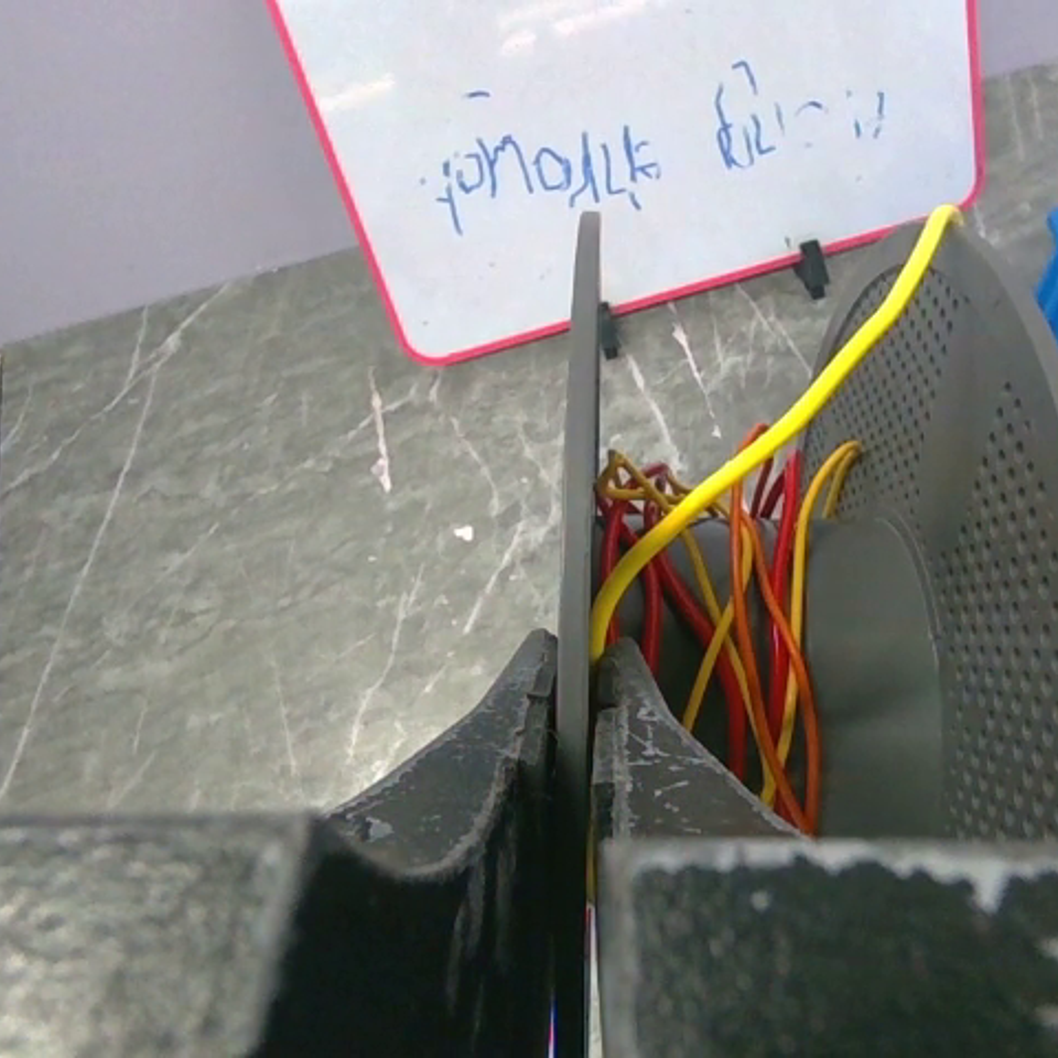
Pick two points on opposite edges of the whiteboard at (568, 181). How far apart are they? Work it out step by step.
Actual size ≈ 43.0 cm
Endpoints: (340, 181), (979, 181)
Size in the image = 979 − 340 = 639 px
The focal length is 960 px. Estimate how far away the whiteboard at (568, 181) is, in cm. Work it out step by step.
Distance = focal length × actual size / size in the image = 960 × 43.0 / 639 = 64.6 cm
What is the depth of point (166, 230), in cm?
69.7
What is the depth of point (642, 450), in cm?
64.5
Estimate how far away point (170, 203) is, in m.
0.680
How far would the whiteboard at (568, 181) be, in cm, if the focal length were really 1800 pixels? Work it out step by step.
Distance = focal length × actual size / size in the image = 1800 × 43.0 / 639 = 121.1 cm
